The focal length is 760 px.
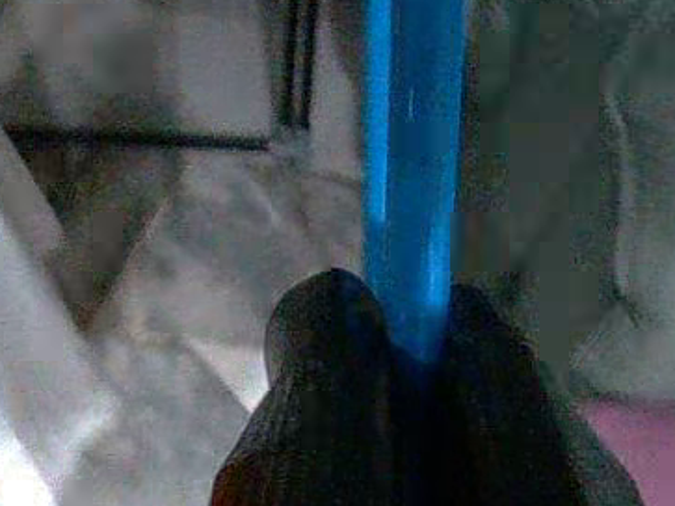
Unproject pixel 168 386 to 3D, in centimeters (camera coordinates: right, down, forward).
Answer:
(-19.6, 15.4, 86.3)

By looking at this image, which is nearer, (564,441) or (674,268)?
(564,441)

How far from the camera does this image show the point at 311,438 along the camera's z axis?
65 millimetres

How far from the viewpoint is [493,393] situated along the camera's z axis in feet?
0.236

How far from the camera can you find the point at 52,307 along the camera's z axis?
556 millimetres

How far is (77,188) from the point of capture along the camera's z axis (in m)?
1.018

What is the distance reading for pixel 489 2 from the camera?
67.6 cm

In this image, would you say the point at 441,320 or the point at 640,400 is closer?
the point at 441,320

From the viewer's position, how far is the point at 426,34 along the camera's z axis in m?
0.075

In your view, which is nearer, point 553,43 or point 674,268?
point 674,268

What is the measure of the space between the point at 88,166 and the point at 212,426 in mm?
427

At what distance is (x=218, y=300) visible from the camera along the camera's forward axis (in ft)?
3.076

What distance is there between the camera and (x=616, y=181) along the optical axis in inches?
17.10

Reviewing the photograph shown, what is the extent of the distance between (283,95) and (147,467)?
20.77 inches

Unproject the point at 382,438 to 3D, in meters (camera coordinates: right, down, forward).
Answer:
(0.004, 0.017, 0.067)

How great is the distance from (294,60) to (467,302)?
971 mm
